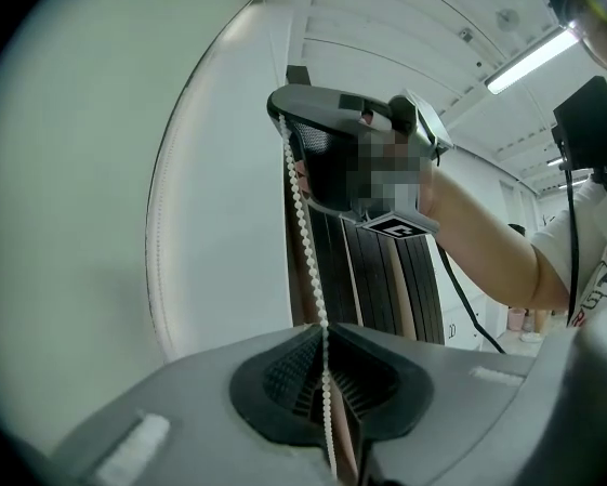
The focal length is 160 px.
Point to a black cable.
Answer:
(572, 220)

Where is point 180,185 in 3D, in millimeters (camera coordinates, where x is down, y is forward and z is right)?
(-102, 251, -221)

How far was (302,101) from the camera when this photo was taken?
0.371 feet

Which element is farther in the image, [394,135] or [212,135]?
[212,135]

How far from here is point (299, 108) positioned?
0.370ft

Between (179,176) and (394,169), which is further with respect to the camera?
(179,176)

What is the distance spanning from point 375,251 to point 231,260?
0.372 meters

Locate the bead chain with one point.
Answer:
(309, 264)

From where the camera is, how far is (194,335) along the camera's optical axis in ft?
0.759

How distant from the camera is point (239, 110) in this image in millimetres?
277

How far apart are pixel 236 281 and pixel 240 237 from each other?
2.81 inches

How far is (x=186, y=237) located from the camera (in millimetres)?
246

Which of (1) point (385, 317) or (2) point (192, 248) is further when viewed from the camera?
(1) point (385, 317)

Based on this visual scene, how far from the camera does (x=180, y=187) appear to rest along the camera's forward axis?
9.87 inches

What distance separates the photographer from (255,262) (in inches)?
10.14

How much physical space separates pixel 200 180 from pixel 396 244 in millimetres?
512

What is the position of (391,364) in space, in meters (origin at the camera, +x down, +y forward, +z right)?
(0.050, 0.052, 0.035)

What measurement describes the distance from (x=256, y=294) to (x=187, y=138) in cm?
32.8

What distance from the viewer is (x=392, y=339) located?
71mm
